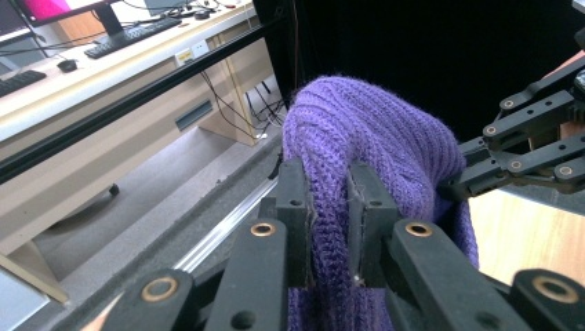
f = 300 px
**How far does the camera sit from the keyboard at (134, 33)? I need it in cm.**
134.5cm

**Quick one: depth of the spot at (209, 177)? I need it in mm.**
1639mm

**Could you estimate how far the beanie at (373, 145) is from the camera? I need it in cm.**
11.6cm

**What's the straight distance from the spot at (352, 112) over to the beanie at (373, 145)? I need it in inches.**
0.6in

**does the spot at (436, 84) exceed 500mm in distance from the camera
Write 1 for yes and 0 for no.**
1

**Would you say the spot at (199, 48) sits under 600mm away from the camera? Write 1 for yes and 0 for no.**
0

